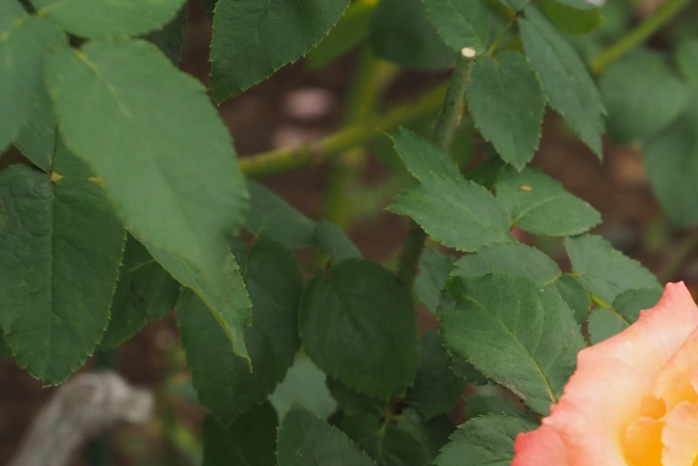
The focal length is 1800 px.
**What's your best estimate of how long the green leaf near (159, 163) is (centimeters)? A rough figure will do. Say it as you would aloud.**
Seven centimetres

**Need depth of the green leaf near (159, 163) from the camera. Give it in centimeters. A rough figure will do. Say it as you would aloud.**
Thirty-four centimetres

